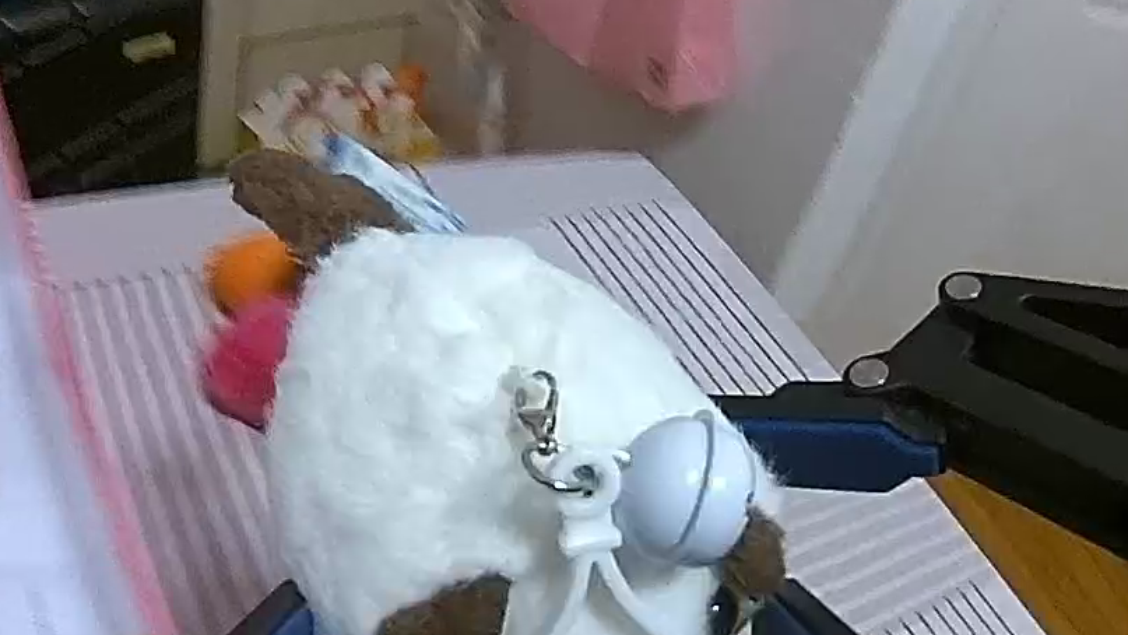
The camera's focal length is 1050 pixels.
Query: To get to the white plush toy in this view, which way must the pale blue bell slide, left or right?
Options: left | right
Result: left
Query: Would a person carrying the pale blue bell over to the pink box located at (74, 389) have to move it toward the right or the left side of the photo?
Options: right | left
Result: left
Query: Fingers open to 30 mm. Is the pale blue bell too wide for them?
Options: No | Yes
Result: No
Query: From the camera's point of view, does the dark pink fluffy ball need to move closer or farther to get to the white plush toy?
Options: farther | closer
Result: closer
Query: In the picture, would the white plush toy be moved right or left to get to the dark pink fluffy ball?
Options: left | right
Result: left
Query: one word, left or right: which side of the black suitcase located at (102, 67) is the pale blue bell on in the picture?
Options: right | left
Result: right
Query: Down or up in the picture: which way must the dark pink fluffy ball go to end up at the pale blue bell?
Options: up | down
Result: down
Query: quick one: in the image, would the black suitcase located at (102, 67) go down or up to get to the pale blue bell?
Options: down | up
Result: down
